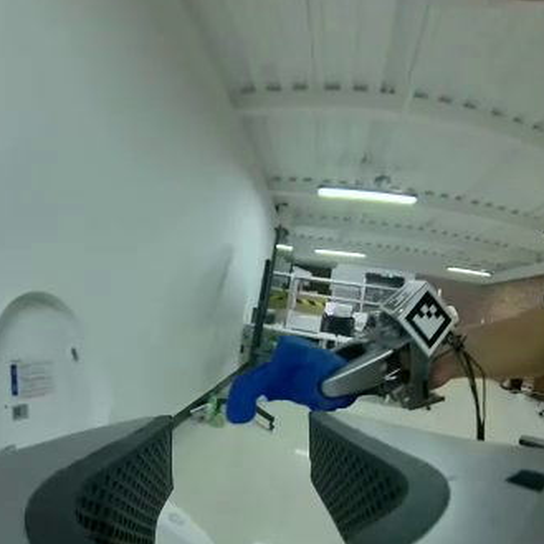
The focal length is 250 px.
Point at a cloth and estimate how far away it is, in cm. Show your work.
Position in the image: (278, 374)
Opposite edges: (282, 336), (291, 401)
Span in pixels = √((291 − 282)² + (401 − 336)²) = 66 px
Physical span ≈ 8.4 cm
Distance from the camera = focal length × physical span ÷ span in pixels = 250 × 8.4 ÷ 66 = 31.8 cm
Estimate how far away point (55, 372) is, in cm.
62.1
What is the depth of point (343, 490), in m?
0.069
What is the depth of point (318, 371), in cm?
28.3
